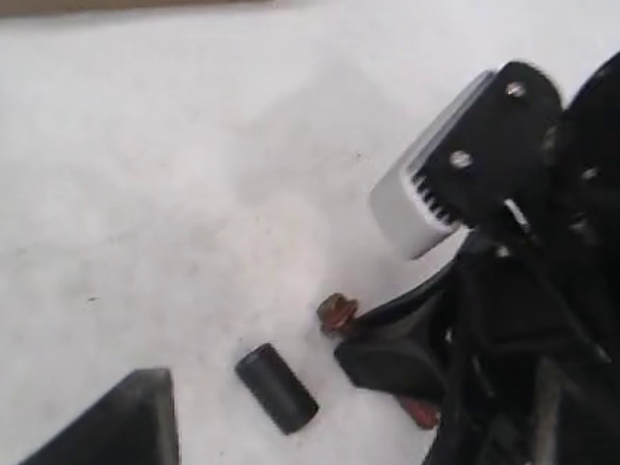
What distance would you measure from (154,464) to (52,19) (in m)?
0.256

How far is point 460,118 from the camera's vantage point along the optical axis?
8.55 inches

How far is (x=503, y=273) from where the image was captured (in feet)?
0.746

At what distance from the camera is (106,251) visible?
0.288 meters

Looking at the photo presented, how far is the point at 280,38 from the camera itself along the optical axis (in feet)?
1.229

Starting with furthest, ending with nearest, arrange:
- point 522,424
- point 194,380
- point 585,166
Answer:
point 194,380 → point 522,424 → point 585,166

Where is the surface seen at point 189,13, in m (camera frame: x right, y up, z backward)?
(-0.058, 0.105, -0.351)

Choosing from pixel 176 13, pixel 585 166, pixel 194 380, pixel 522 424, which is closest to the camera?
pixel 585 166

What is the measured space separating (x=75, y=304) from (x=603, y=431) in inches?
8.72

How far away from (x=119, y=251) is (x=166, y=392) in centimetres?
18.6

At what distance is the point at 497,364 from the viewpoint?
0.226 meters

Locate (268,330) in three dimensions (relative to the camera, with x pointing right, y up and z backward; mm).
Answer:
(-17, -42, -308)

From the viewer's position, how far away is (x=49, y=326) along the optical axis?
26.7 cm

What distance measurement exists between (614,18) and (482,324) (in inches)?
16.25

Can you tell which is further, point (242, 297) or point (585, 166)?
point (242, 297)

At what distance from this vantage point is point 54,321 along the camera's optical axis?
0.882 ft

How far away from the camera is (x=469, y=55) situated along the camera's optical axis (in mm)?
444

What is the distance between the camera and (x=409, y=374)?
279 millimetres

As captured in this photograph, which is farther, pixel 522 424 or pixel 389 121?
pixel 389 121

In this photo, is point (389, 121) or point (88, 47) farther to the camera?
point (389, 121)

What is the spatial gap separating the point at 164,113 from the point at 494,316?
17.5cm

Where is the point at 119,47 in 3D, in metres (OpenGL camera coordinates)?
(-0.084, 0.082, -0.326)

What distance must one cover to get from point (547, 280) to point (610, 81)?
2.42 inches
